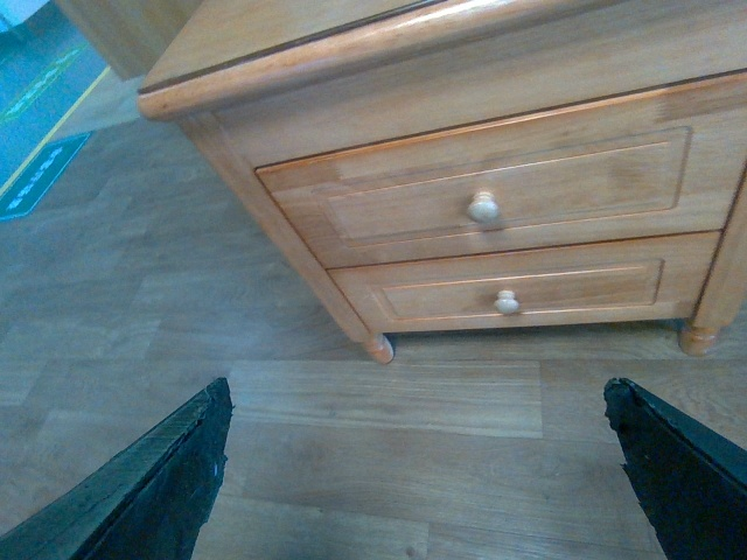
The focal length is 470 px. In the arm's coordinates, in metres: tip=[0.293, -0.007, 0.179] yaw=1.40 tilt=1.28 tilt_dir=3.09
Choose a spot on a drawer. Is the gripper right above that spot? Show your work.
Drawer: pixel (490, 193)
Where the gripper would land: below the image
Error right in the image ≈ 0.029 m
Error up in the image ≈ 0.269 m
Image right, in the arm's axes = (cos(yaw), sin(yaw)) = (cos(1.40), sin(1.40)) = (0.170, 0.985)
Image up, in the arm's axes = (-sin(yaw), cos(yaw)) = (-0.985, 0.170)
Move = error right * image right + error up * image up = 0.029 * (0.170, 0.985) + 0.269 * (-0.985, 0.170) = (-0.260, 0.074) m
Target = tip + move = (0.293, -0.007) + (-0.260, 0.074) = (0.033, 0.067) m
Length of the move = sqrt((-0.260)^2 + 0.074^2) = 0.270 m
Lined up (within 0.02 m)? 0.270 >= 0.02, so no
